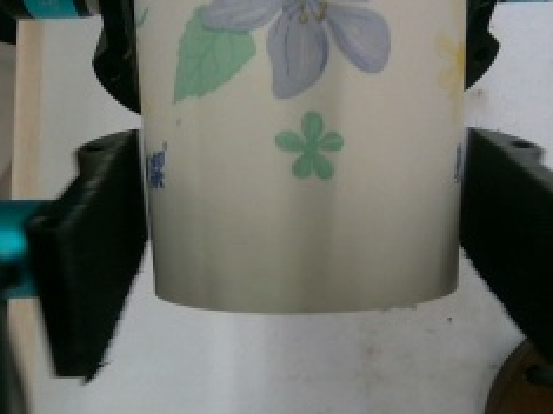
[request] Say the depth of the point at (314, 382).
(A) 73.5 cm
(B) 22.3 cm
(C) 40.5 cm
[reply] (B) 22.3 cm
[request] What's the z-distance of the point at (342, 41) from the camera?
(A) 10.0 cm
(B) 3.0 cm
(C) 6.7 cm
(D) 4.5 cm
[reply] (C) 6.7 cm
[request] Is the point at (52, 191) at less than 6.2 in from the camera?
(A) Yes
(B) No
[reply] (B) No
